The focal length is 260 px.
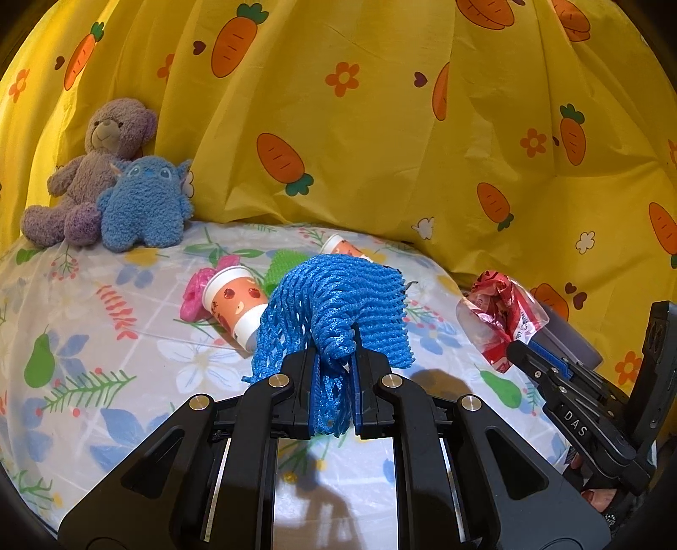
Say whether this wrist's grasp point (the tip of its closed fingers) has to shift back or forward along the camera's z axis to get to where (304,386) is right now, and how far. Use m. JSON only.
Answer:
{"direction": "back", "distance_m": 0.054}

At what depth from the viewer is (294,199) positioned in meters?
0.57

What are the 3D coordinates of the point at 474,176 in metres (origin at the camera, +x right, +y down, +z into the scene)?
(0.359, -0.239, 0.564)

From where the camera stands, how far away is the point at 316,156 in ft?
1.71

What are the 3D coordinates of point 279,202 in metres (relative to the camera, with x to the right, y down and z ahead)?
(-0.128, -0.153, 0.568)

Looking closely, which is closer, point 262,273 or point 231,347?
point 231,347

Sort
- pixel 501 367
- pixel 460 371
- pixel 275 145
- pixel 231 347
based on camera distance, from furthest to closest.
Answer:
pixel 275 145 → pixel 460 371 → pixel 231 347 → pixel 501 367

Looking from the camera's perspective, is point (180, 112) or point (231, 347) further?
point (180, 112)

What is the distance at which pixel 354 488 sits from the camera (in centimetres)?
15.6

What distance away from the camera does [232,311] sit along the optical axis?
0.25m

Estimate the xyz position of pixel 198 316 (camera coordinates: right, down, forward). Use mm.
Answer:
(-165, 56, 276)

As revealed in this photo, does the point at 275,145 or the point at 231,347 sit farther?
the point at 275,145

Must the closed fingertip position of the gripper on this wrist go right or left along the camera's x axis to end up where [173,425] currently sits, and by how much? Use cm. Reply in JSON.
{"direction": "left", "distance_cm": 4.4}

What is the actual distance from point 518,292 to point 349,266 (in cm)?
15.3

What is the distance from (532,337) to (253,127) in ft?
1.77

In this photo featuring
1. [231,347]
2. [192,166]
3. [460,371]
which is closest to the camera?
[231,347]

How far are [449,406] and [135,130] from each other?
656 millimetres

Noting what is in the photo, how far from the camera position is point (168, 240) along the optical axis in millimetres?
380

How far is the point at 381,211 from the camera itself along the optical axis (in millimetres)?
540

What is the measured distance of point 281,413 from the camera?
0.07 meters

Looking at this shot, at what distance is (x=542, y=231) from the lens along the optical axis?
1.862 ft

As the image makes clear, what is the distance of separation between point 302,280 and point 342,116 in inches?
18.33

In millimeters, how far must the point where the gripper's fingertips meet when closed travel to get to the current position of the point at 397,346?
34

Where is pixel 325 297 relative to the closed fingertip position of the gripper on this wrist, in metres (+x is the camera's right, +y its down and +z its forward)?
(-0.004, -0.023, -0.019)

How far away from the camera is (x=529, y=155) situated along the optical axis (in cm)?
49.1

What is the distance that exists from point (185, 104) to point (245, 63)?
161 millimetres

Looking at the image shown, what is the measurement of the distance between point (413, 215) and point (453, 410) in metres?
0.50
